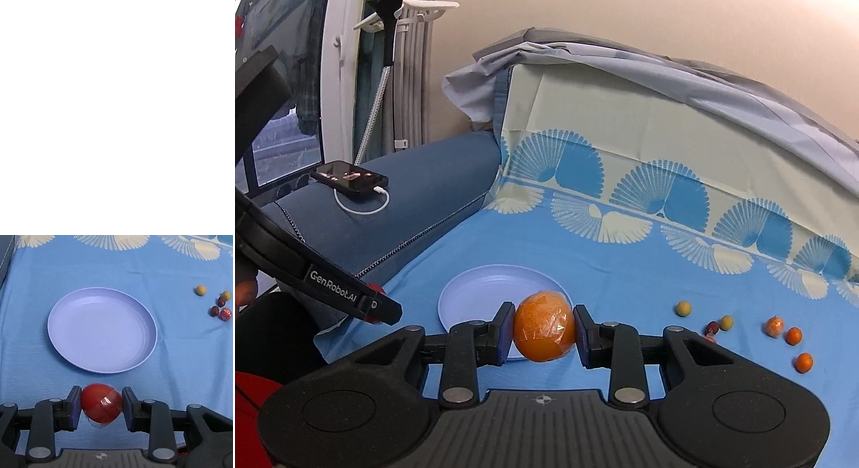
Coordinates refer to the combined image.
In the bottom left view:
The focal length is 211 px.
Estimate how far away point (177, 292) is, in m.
0.503
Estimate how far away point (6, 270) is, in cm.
46.9
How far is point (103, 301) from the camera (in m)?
0.435
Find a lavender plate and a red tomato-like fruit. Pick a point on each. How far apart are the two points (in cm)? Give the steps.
Lavender plate: at (102, 330), depth: about 39.6 cm
Red tomato-like fruit: at (99, 404), depth: about 13.4 cm
Difference across the image: about 6.1 cm
Depth difference = 39.6 - 13.4 = 26.2 cm
Total distance = sqrt(difference across the image^2 + depth difference^2) = sqrt(6.1^2 + 26.2^2) = 26.9 cm
